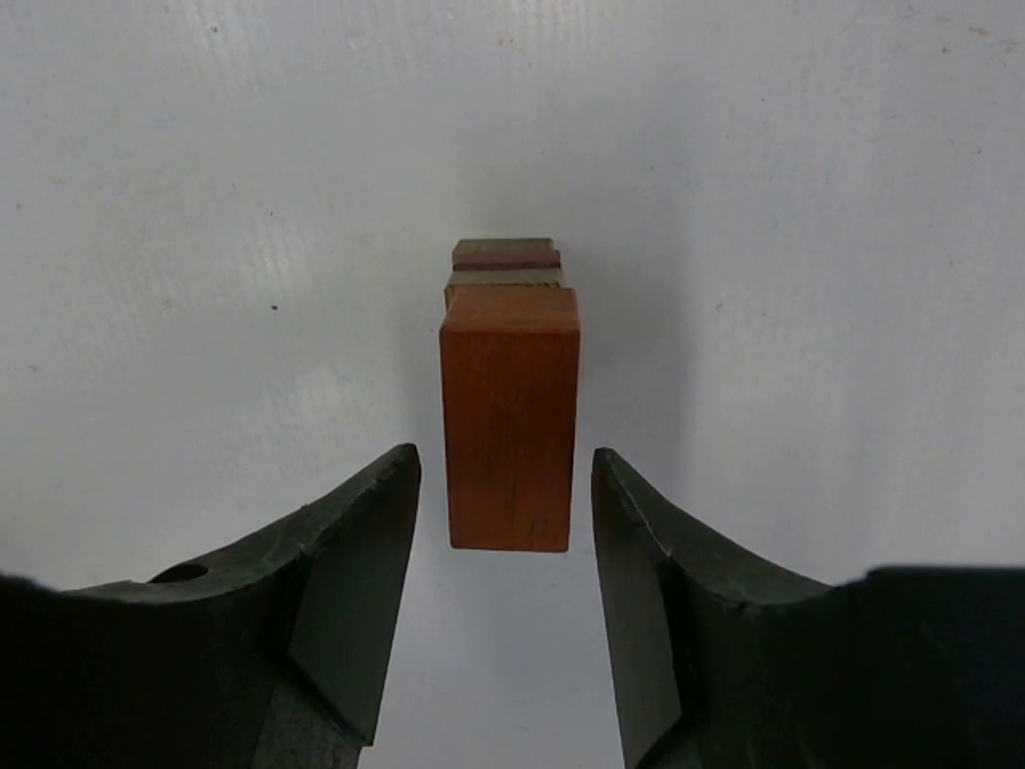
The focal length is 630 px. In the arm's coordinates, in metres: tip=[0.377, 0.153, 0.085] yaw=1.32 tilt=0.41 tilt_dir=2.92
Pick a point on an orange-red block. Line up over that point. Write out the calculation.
Orange-red block: at (510, 369)
Where the gripper would land: (502, 460)
Offset right in the image ~ 0.003 m
Offset up in the image ~ 0.025 m
Image right, in the arm's axes = (cos(yaw), sin(yaw)) = (cos(1.32), sin(1.32)) = (0.248, 0.969)
Image up, in the arm's axes = (-sin(yaw), cos(yaw)) = (-0.969, 0.248)
Move = offset right * image right + offset up * image up = 0.003 * (0.248, 0.969) + 0.025 * (-0.969, 0.248) = (-0.023, 0.009) m
Goal = tip + move = (0.377, 0.153) + (-0.023, 0.009) = (0.354, 0.162) m
Distance to move = sqrt((-0.023)**2 + 0.009**2) = 0.025 m
Lined up to begin with (within 0.02 m)? 0.025 >= 0.02, so no
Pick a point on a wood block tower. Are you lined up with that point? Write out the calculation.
Wood block tower: at (510, 407)
Where the gripper would land: (502, 460)
Offset right in the image ~ 0.003 m
Offset up in the image ~ 0.014 m
Image right, in the arm's axes = (cos(yaw), sin(yaw)) = (cos(1.32), sin(1.32)) = (0.248, 0.969)
Image up, in the arm's axes = (-sin(yaw), cos(yaw)) = (-0.969, 0.248)
Move = offset right * image right + offset up * image up = 0.003 * (0.248, 0.969) + 0.014 * (-0.969, 0.248) = (-0.013, 0.006) m
Goal = tip + move = (0.377, 0.153) + (-0.013, 0.006) = (0.364, 0.159) m
Distance to move = sqrt((-0.013)**2 + 0.006**2) = 0.014 m
Lined up (within 0.02 m)? 0.014 < 0.02, so yes
